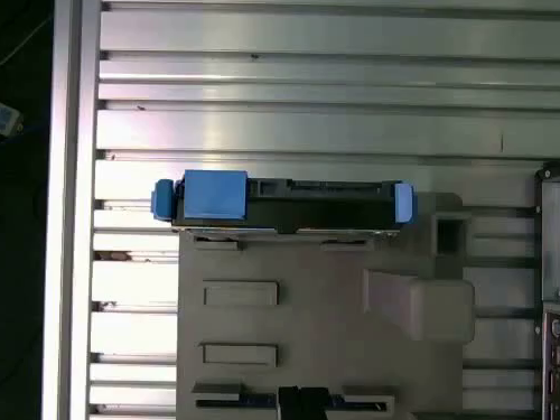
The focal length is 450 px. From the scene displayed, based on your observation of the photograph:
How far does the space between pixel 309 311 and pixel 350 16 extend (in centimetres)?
23.6

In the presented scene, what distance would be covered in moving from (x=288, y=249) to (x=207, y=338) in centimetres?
9.1

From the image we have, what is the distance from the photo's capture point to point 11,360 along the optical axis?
44.36 inches

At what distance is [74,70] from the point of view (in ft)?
1.17

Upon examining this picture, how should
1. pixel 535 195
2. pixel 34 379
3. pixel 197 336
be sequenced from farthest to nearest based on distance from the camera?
pixel 34 379 > pixel 535 195 > pixel 197 336

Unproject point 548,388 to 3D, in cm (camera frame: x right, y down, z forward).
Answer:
(19.9, 13.2, 32.3)

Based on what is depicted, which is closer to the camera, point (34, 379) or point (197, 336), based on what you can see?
point (197, 336)

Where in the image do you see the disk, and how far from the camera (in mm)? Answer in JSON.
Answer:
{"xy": [286, 203], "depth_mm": 194}

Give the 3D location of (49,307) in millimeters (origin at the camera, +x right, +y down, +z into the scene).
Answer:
(-179, 76, 337)

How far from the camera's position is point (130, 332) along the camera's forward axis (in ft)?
1.11

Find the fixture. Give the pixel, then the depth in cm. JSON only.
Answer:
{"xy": [308, 322], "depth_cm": 33.3}

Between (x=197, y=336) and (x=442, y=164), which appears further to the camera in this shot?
(x=442, y=164)

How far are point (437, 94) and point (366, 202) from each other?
0.677ft

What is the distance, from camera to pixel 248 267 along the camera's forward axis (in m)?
0.34

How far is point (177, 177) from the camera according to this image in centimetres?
35.0

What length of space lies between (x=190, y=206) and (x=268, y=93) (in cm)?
19.5

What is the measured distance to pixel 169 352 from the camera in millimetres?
337

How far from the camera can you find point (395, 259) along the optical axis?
1.112ft

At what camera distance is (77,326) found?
1.104 ft
